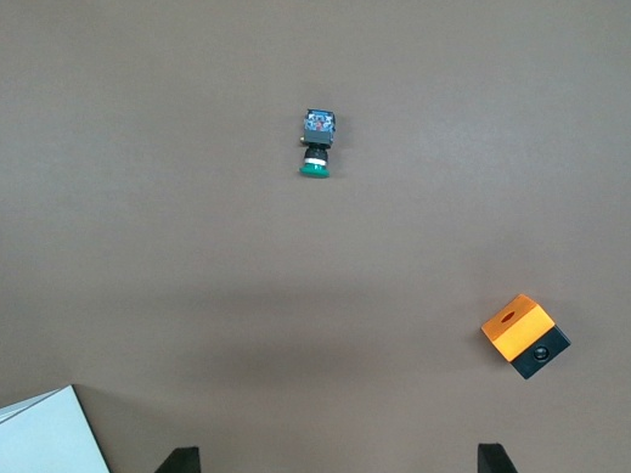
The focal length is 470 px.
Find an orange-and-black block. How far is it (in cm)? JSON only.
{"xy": [523, 333], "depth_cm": 56.3}
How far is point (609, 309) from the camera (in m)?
0.63
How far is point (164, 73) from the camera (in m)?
0.60
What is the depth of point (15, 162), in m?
0.63
